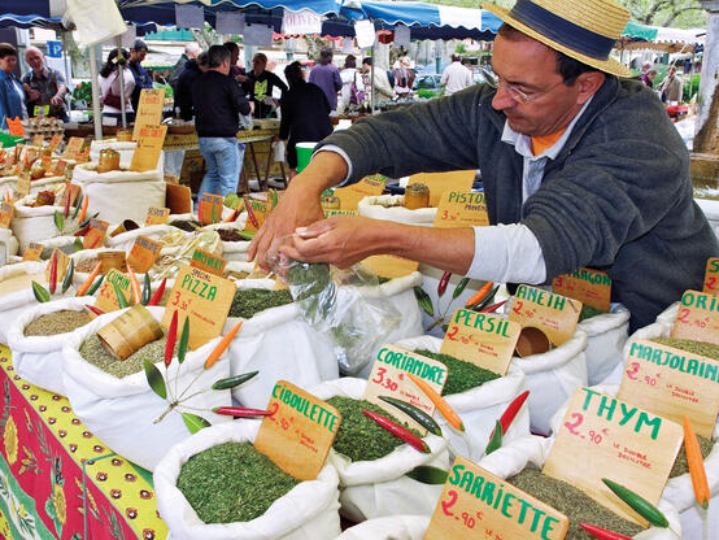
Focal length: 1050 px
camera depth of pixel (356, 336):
215 cm
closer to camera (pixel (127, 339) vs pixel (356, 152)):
Pixel (127, 339)
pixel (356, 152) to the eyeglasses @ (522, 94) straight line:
53 cm
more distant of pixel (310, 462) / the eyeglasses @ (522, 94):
The eyeglasses @ (522, 94)
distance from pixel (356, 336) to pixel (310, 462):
57 cm
